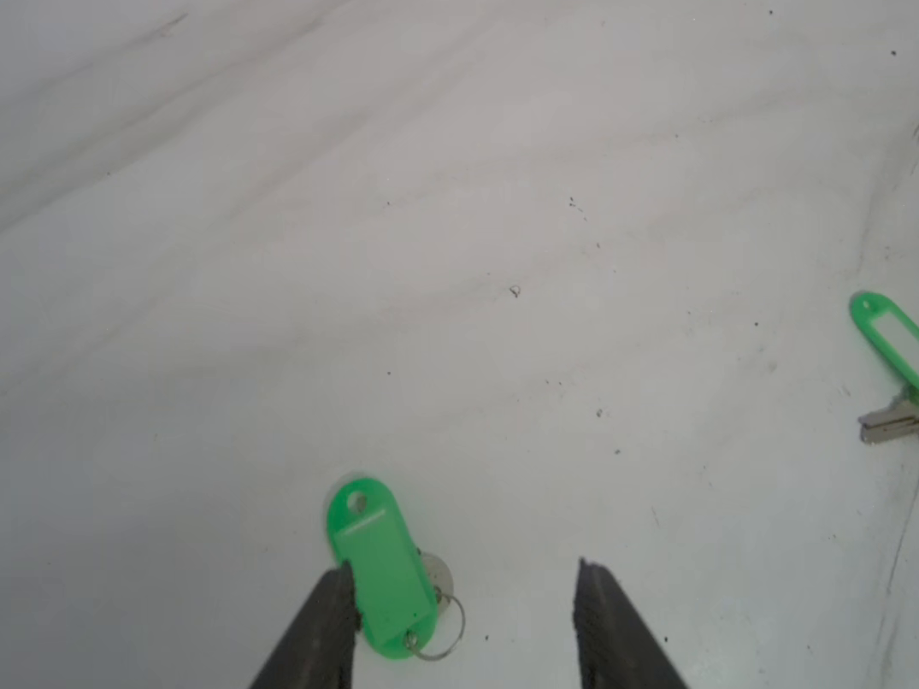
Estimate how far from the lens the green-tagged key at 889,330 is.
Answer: 24.9 centimeters
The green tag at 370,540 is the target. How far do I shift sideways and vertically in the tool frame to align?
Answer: left by 2.8 centimeters, then down by 5.7 centimeters
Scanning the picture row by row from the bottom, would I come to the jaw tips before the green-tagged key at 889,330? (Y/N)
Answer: Y
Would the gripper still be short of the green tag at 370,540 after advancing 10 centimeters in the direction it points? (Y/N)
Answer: N
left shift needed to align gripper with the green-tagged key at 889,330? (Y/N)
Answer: N
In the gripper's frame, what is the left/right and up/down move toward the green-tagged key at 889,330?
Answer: right by 18.5 centimeters, then down by 4.4 centimeters
